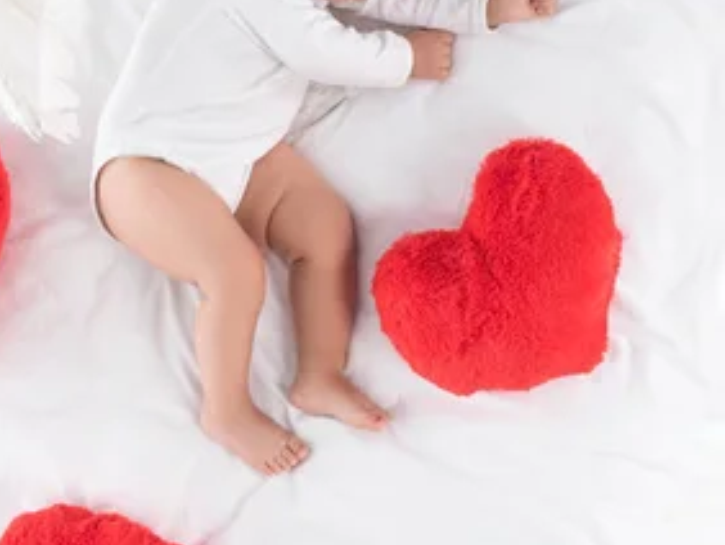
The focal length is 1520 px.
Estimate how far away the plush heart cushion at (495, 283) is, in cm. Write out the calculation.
Edge pixels: (516, 139), (514, 392)
True span ~ 20.8 cm
Span in pixels = sqrt((516 - 514)**2 + (392 - 139)**2) = 253 px
Distance from the camera = focal length * true span / span in pixels = 1520 * 20.8 / 253 = 125.0 cm
